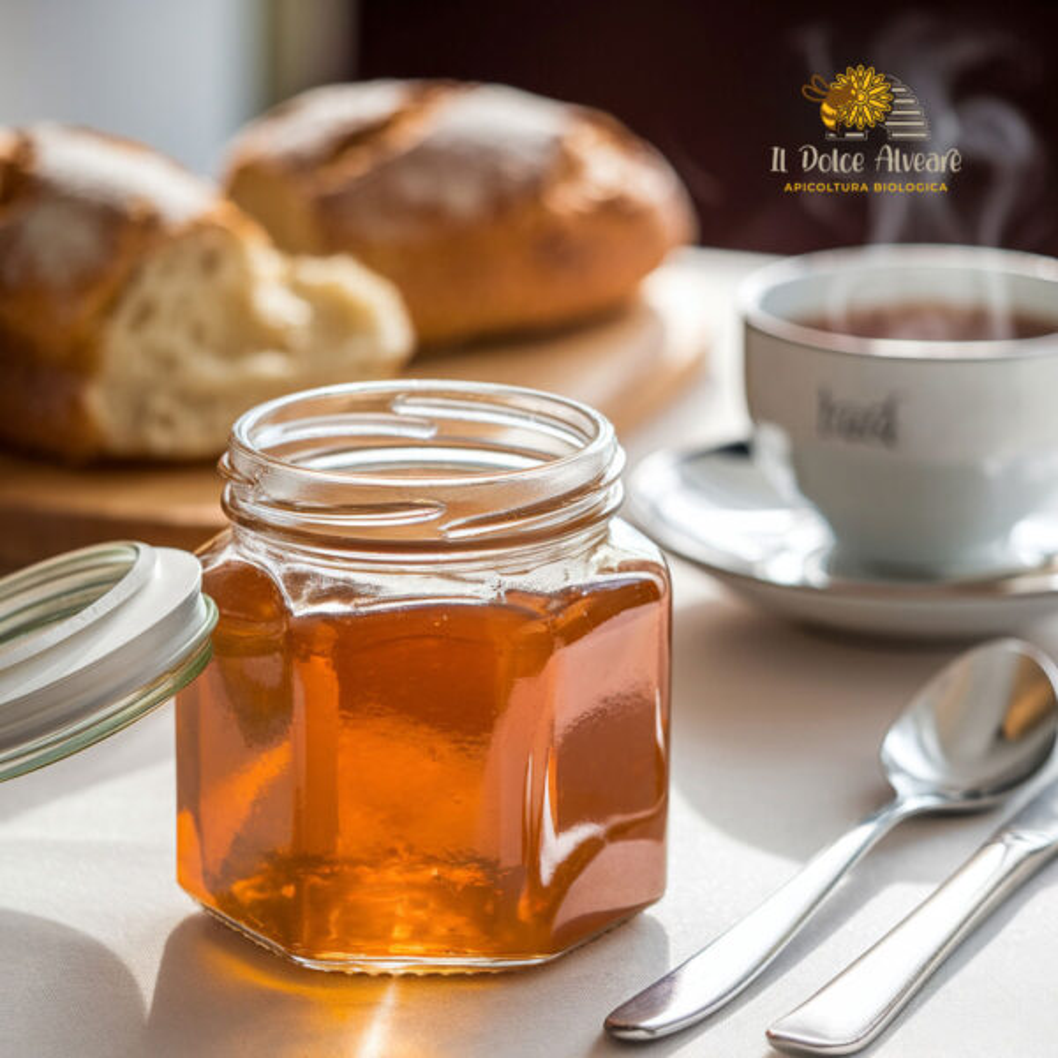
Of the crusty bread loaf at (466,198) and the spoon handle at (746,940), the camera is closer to the spoon handle.
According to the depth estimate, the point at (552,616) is 37.8 cm from the camera.
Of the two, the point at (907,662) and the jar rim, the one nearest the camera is the jar rim.
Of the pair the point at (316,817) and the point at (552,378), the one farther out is the point at (552,378).
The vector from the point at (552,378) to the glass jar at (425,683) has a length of 30.9 cm.
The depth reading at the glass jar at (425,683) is 37.5 cm.
